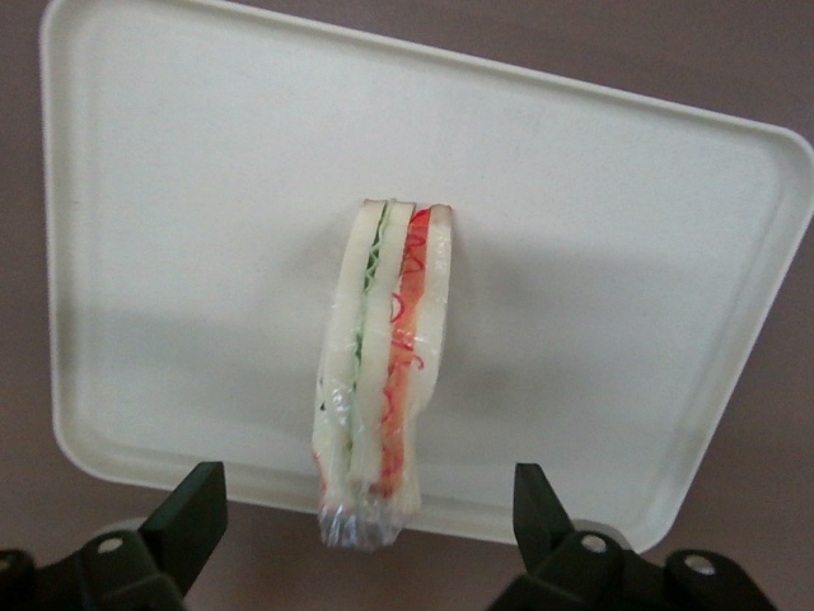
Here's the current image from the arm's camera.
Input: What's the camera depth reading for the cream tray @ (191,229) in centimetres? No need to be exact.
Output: 26 cm
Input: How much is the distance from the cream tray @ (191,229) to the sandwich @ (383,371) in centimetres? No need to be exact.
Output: 14 cm
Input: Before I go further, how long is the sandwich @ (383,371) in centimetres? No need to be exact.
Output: 16 cm
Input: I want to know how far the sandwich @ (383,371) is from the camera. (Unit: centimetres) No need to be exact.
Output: 20 cm
